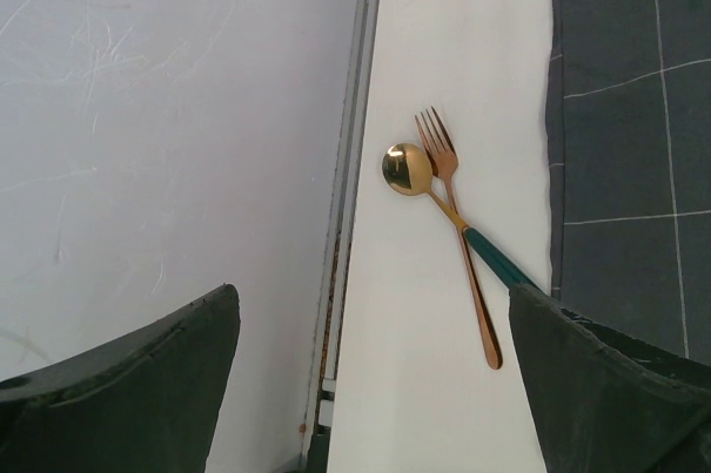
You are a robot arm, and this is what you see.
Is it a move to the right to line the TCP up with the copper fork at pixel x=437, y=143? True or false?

true

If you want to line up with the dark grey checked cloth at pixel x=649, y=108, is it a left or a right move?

right

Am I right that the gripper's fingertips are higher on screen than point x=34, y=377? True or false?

true

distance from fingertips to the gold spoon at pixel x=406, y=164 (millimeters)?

about 240 mm

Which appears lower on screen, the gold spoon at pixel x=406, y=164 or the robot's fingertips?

the robot's fingertips

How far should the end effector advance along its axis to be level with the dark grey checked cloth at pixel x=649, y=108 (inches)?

about 7.0 in

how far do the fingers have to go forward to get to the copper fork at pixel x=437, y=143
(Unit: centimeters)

about 22.9 cm

